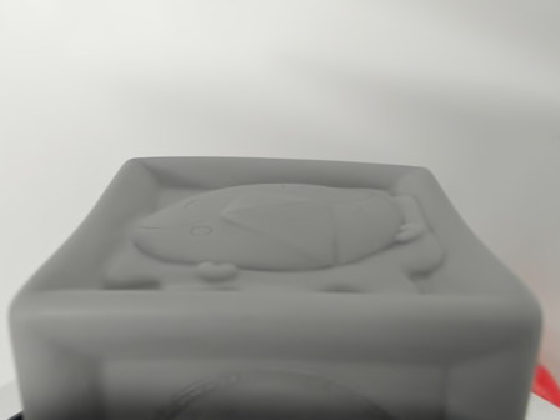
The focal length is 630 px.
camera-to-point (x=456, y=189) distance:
244 mm
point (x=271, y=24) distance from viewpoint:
225 mm
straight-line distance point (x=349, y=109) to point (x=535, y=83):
68 mm
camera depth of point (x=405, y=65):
229 mm
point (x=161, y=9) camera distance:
223 mm
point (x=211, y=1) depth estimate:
222 mm
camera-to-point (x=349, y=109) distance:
235 mm
